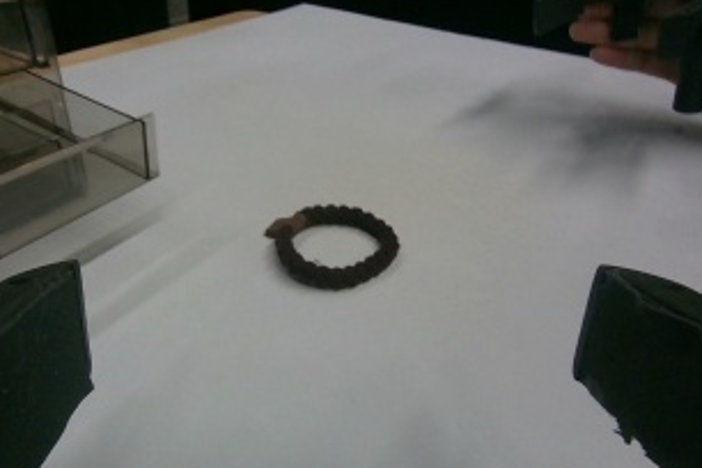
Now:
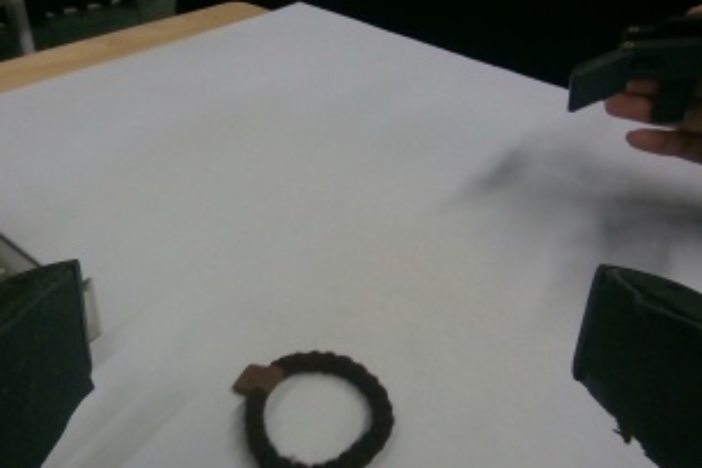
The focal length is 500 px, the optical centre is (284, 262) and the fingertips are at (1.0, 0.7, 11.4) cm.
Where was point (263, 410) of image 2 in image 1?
[290, 238]
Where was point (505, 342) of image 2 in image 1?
[496, 207]
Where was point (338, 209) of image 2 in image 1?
[346, 129]
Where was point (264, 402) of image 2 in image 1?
[292, 238]
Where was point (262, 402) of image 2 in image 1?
[290, 237]
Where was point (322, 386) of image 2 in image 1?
[339, 232]
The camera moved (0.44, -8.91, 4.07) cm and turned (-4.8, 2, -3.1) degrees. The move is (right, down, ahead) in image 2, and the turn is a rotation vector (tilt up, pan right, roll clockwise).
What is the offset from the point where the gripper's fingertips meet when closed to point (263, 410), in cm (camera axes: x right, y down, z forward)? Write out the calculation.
In image 1: (290, 238)
Lens distortion: small
Without the rotation = (290, 238) rotated by (4.8, -2, 3.1) degrees = (275, 196)
Shift in y = 196 - 410 = -214 px
Pixels from centre = 196 - 262 = -66 px
Depth = (focal length × move down - pixels from centre × move ahead) / shift = (500 × (-8.91) - (-66) × 4.07) / (-214) = (-4455 - (-268.62)) / (-214) = -4186.38 / (-214) = 19.6 cm
Right of the camera = (x - centre x) × depth / focal length = (263 - 284) × 19.6 / 500 = -0.8 cm
Down from the camera = (y - centre y) × depth / focal length = (410 - 262) × 19.6 / 500 = 5.8 cm
From the fingertips = (right, down, depth) - fingertips = (-0.8, 5.8, 19.6) - (1.0, 0.7, 11.4) = (-1.8, 5.1, 8.2) cm
Between the fingers? no
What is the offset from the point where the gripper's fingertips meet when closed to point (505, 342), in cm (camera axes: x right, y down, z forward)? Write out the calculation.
In image 1: (496, 207)
Lens distortion: small
Without the rotation = (496, 207) rotated by (4.8, -2, 3.1) degrees = (482, 176)
Shift in y = 176 - 342 = -166 px
Pixels from centre = 176 - 262 = -86 px
Depth = (focal length × move down - pixels from centre × move ahead) / shift = (500 × (-8.91) - (-86) × 4.07) / (-166) = (-4455 - (-350.02)) / (-166) = -4104.98 / (-166) = 24.7 cm
Right of the camera = (x - centre x) × depth / focal length = (505 - 284) × 24.7 / 500 = 10.9 cm
Down from the camera = (y - centre y) × depth / focal length = (342 - 262) × 24.7 / 500 = 4.0 cm
From the fingertips = (right, down, depth) - fingertips = (10.9, 4.0, 24.7) - (1.0, 0.7, 11.4) = (9.9, 3.3, 13.3) cm
Between the fingers? no
